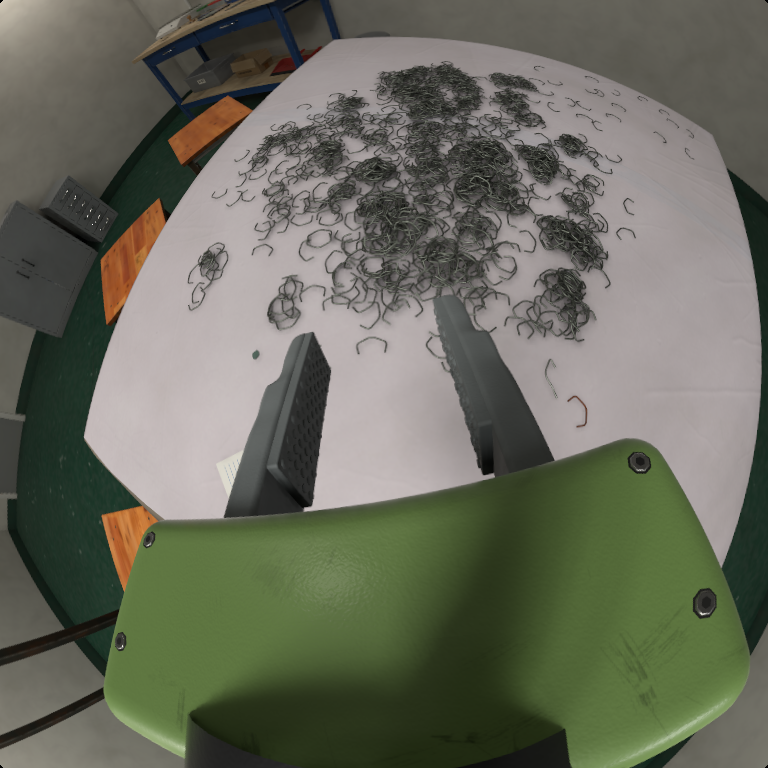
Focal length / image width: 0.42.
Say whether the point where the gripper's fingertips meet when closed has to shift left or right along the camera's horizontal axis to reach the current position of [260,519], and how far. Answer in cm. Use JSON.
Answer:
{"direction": "left", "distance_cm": 2.0}

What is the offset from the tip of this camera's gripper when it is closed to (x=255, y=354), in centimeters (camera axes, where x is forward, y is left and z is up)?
(29.1, 17.9, 1.6)

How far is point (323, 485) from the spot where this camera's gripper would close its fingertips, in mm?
298

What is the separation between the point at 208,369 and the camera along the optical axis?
0.45 meters

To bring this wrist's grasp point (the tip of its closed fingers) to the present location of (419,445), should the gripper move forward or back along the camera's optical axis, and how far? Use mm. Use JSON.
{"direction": "forward", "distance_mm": 236}

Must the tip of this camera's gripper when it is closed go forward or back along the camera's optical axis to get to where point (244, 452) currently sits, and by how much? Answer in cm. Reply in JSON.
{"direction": "back", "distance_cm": 5.8}

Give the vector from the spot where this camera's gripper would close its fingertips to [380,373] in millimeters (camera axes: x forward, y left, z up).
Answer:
(259, 2, -13)

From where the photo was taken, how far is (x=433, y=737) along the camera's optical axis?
0.02 m

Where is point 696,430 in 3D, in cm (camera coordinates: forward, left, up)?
(31.4, -45.3, -6.7)

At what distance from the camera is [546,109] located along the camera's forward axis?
45.0 cm

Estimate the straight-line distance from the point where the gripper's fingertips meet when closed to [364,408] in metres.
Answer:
0.26

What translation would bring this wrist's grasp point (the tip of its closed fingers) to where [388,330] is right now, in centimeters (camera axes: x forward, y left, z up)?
(26.7, -0.8, 4.2)

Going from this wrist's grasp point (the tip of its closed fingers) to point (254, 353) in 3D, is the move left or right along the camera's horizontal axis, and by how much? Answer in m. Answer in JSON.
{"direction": "left", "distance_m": 0.181}

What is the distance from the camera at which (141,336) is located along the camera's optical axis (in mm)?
490

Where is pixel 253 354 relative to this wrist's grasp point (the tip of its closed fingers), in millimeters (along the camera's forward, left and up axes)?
(291, 182, 16)

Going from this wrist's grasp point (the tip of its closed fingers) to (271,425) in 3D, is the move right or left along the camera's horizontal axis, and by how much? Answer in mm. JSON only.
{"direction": "left", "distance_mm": 30}
